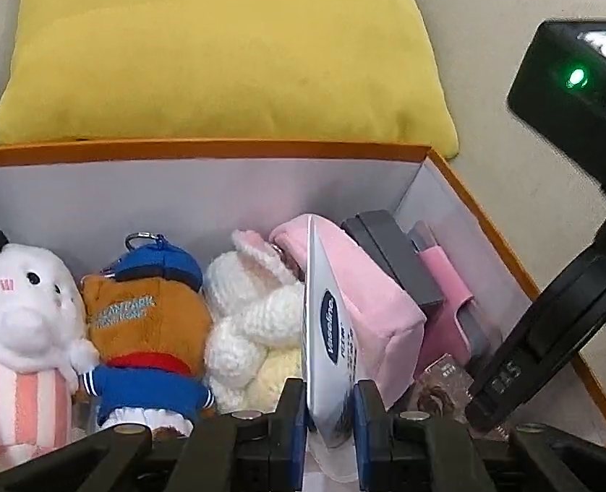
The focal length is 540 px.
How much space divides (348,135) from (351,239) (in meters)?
0.229

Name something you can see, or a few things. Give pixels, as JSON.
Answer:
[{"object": "white squeeze tube", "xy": [329, 337]}]

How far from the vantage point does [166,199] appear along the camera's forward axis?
0.282 m

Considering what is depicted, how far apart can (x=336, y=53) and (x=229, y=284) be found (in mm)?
285

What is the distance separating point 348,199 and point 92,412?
0.190m

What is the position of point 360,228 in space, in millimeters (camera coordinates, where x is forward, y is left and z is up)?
(317, -33, 10)

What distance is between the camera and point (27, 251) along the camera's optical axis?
9.23 inches

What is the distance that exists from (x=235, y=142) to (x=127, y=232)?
0.246ft

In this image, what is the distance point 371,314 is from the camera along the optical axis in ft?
0.860

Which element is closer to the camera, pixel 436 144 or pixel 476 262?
pixel 476 262

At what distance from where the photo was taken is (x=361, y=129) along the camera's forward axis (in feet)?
1.638

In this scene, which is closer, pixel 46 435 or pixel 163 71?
pixel 46 435

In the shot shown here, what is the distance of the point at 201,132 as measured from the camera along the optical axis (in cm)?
44.4

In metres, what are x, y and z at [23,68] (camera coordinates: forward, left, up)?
(0.381, 0.223, 0.141)

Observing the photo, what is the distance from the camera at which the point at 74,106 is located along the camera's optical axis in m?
0.396

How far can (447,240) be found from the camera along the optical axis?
0.313 meters

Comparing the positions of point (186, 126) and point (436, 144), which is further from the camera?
point (436, 144)

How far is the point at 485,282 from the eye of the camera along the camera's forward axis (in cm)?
28.8
